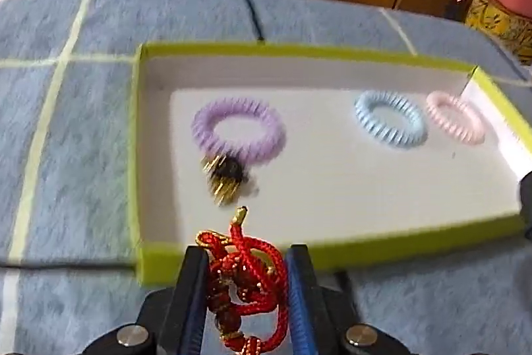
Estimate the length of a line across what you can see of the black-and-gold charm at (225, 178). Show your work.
Physical size ≈ 2.1 cm
Endpoints: (207, 184), (246, 172)
Apparent size = √((246 - 207)² + (184 - 172)²) = 41 px
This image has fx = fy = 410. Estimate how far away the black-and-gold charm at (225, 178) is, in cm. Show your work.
Depth = focal length · physical size / apparent size = 410 · 2.1 / 41 = 21.0 cm
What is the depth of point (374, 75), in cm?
29.2
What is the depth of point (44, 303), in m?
0.152
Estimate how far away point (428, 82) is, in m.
0.306
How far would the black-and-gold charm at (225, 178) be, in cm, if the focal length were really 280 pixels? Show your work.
Depth = focal length · physical size / apparent size = 280 · 2.1 / 41 = 14.3 cm
